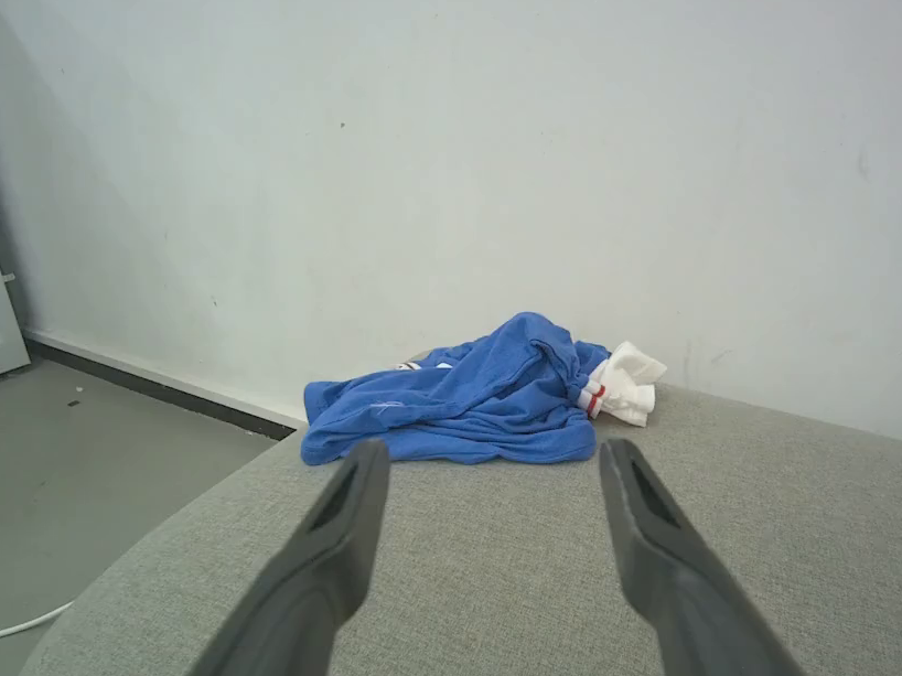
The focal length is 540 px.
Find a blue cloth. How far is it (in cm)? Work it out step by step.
Location: (480, 410)
Opposite edges: (305, 391), (585, 387)
Size in pixels = sqrt((585 - 305)**2 + (391 - 387)**2) = 280 px
Physical size ~ 23.2 cm
Depth = focal length * physical size / size in pixels = 540 * 23.2 / 280 = 44.7 cm
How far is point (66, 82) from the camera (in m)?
0.931
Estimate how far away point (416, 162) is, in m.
0.732
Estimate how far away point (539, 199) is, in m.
0.687
